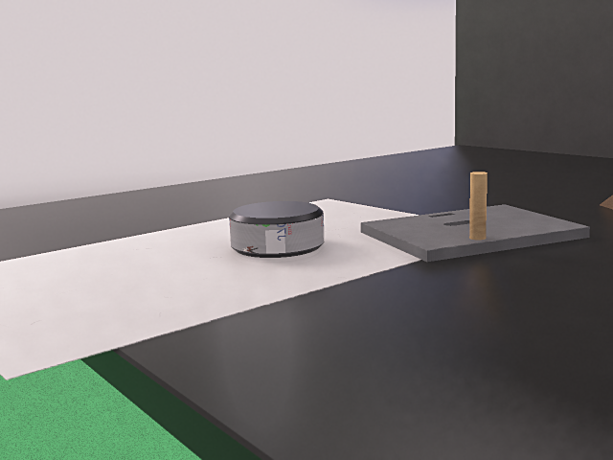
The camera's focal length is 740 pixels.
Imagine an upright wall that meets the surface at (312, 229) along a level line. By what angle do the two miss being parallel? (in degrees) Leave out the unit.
0
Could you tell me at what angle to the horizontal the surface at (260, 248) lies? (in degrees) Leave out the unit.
89
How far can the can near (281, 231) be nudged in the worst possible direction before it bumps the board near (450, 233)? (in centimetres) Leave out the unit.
4.8
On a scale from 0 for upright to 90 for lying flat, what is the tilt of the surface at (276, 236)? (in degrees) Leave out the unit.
0
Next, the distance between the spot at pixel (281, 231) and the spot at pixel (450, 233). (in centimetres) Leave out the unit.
15.3
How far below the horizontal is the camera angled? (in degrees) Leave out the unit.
13
